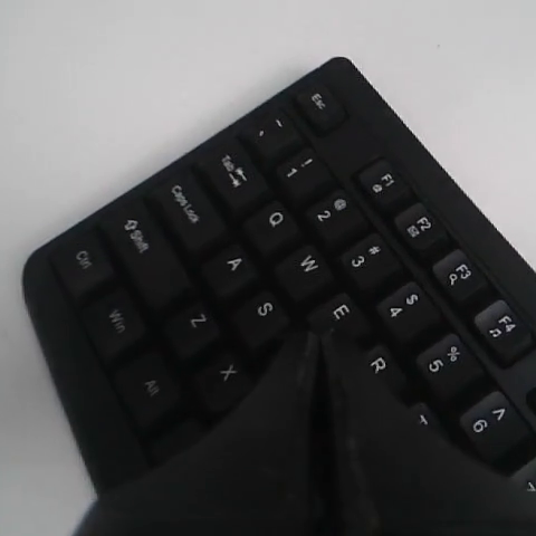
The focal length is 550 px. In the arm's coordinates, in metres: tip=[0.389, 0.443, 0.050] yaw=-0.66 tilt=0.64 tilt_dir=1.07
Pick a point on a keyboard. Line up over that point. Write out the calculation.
Keyboard: at (310, 218)
Going straight down, the gripper lands at: (332, 400)
Gap right in the image ≈ -0.007 m
Gap up in the image ≈ 0.056 m
Image right, in the arm's axes = (cos(yaw), sin(yaw)) = (cos(-0.66), sin(-0.66)) = (0.790, -0.613)
Image up, in the arm's axes = (-sin(yaw), cos(yaw)) = (0.613, 0.790)
Move = gap right × image right + gap up × image up = -0.007 × (0.790, -0.613) + 0.056 × (0.613, 0.790) = (0.029, 0.049) m
Goal = tip + move = (0.389, 0.443) + (0.029, 0.049) = (0.418, 0.492) m
Length of the move = √(0.029² + 0.049²) = 0.057 m
Already lined up (within 0.02 m)? 0.057 ≥ 0.02, so no
